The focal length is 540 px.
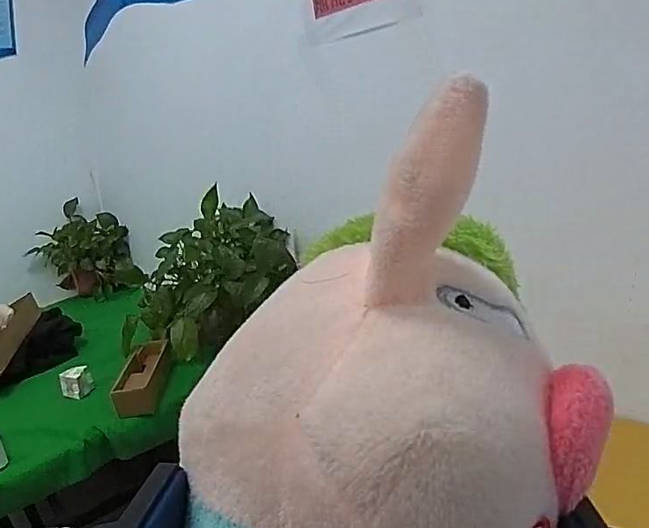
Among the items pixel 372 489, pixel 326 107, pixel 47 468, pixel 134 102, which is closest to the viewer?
pixel 372 489

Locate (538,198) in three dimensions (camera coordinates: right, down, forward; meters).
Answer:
(0.314, -0.102, 0.755)

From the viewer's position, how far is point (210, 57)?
4.160 ft

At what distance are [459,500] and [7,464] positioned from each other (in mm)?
1013

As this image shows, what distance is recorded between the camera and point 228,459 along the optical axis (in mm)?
98

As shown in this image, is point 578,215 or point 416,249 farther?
point 578,215

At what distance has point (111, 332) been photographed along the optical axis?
1.473 meters

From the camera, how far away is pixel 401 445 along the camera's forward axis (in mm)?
85

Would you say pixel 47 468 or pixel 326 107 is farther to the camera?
pixel 326 107

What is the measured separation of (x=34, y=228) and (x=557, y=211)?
1948 millimetres

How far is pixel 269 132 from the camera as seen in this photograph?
1.174m

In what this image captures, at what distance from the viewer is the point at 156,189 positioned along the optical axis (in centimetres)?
167.4

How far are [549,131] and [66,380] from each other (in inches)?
41.27

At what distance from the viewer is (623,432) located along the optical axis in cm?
67.1

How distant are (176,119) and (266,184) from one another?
43.2 centimetres

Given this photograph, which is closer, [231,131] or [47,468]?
[47,468]

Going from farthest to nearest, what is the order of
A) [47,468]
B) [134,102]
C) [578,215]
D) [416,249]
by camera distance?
[134,102] > [47,468] > [578,215] > [416,249]

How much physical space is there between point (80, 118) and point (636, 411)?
2.159 metres

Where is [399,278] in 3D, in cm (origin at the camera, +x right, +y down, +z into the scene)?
(1.5, 0.3, 11.0)

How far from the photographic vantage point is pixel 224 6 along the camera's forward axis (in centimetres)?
117.7

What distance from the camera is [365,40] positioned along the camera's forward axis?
0.909m

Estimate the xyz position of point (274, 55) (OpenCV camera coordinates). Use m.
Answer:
(-0.110, -0.445, 1.097)

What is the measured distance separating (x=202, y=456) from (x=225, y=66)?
4.133 ft
